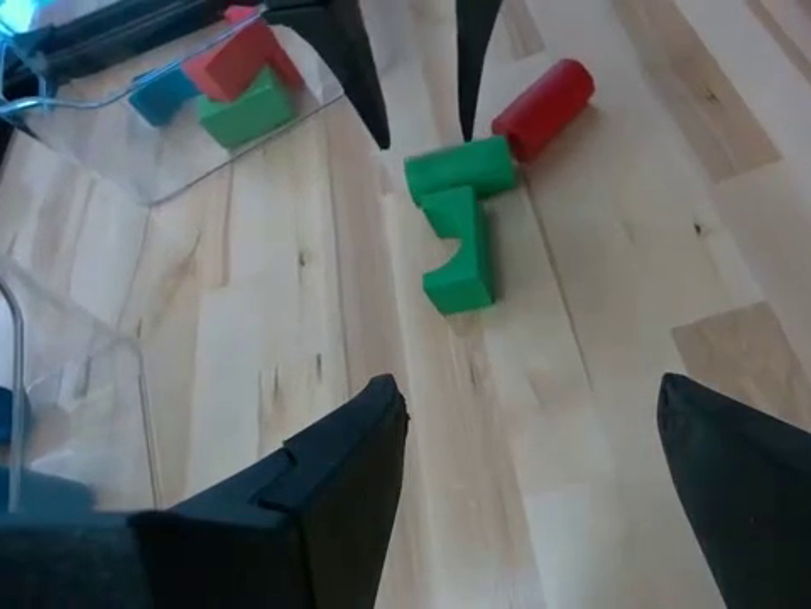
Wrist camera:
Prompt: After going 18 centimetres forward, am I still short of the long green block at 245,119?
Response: yes

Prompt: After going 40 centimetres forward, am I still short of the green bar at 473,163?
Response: no

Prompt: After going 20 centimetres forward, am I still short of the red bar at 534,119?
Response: yes

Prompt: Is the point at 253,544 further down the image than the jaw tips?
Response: yes

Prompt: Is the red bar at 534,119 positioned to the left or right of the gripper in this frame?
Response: right

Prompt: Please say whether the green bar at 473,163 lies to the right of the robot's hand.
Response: no

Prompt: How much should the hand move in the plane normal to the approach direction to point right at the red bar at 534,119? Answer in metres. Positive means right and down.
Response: (0.019, -0.051)

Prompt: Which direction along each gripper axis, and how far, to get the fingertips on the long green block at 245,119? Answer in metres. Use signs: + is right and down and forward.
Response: (-0.183, -0.051, 0.321)

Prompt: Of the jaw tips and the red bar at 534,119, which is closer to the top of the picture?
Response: the red bar at 534,119

